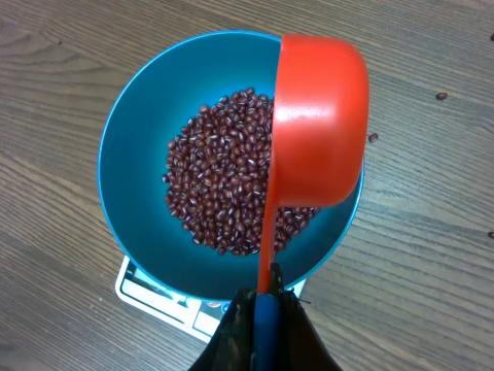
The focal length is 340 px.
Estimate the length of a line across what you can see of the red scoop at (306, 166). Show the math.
True size: about 2.9 cm
Opposite edges: (271, 163), (360, 171)
Size in pixels = sqrt((360 - 271)^2 + (171 - 163)^2) = 89 px
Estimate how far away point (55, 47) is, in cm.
34.0
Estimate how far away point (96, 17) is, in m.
0.338
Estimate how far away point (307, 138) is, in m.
0.098
